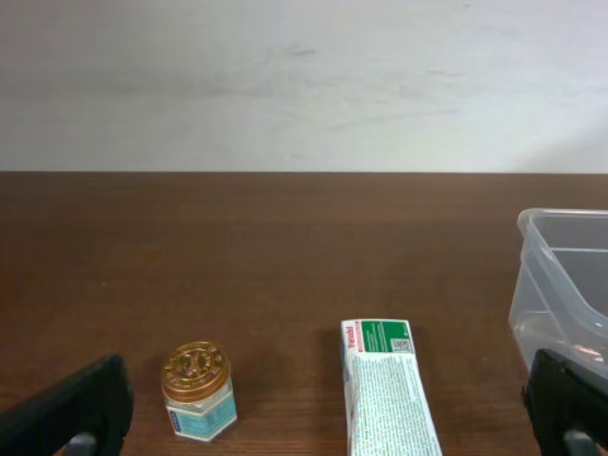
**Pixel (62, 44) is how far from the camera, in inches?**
approximately 22.5 in

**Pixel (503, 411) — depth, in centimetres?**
approximately 26.9 cm

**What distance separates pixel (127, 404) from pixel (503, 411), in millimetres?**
approximately 261 mm

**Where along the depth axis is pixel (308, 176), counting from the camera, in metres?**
approximately 0.620 m

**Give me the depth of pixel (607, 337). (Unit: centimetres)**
approximately 20.9 cm

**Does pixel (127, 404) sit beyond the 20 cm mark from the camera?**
no

